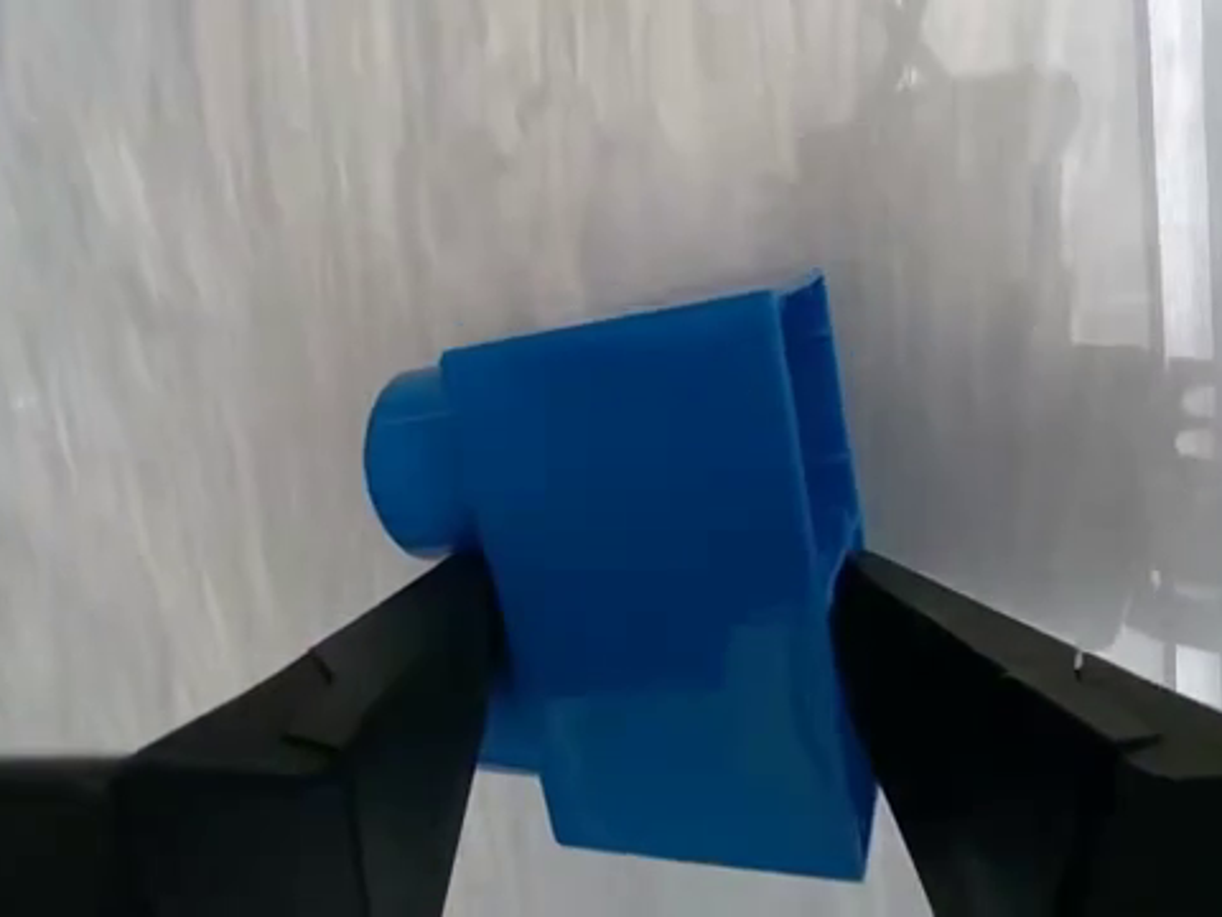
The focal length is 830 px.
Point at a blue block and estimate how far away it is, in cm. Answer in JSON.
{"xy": [647, 551], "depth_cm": 8.4}
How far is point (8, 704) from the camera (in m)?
0.17
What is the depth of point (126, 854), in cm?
3.6
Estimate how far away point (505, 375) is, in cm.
8.6
